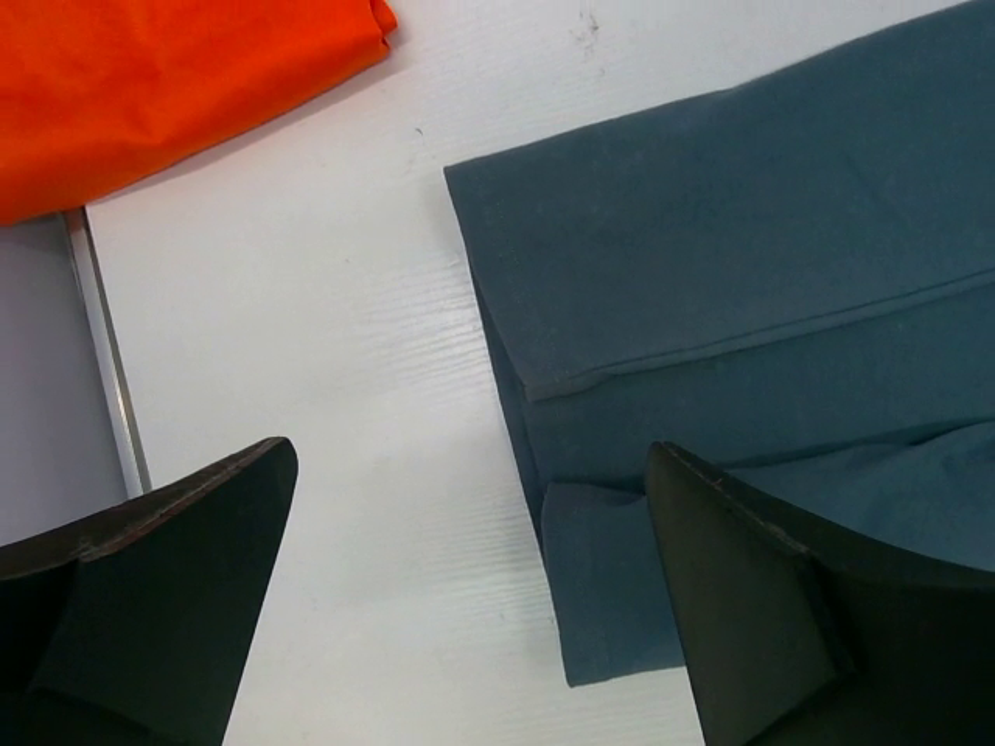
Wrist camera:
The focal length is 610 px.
The blue-grey cloth at column 743, row 272 closer than 11 inches to the fingertips?
A) No
B) Yes
=> B
How far in the gripper's pointing direction does the bright orange cloth t-shirt at column 115, row 86 lie beyond the fingertips?
A) 12.3 inches
B) 6.2 inches
C) 8.7 inches
D) 17.3 inches
=> C
How far left/right must the TCP travel to sit in line with the bright orange cloth t-shirt at column 115, row 86?
A) left: 7.2 inches
B) right: 7.2 inches
=> A
